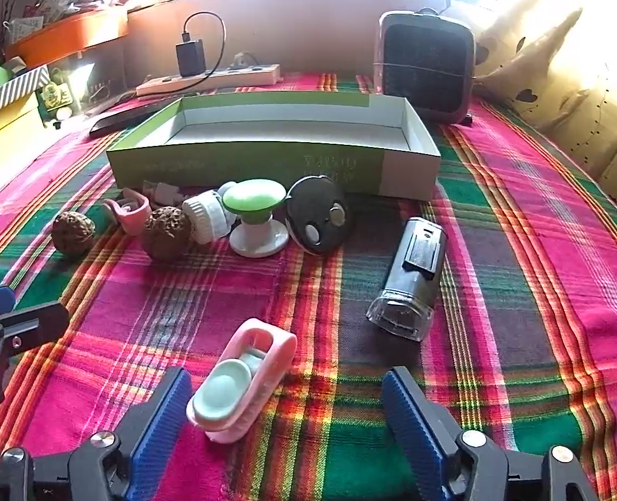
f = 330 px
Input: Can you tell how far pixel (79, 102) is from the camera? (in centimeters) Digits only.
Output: 51.0
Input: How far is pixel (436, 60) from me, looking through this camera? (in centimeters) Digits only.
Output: 30.9
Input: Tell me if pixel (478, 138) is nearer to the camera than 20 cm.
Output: Nope
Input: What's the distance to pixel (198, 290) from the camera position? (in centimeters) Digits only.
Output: 15.7
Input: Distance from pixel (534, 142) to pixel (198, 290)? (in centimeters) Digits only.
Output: 45.5
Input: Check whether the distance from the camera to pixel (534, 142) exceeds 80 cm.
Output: Nope
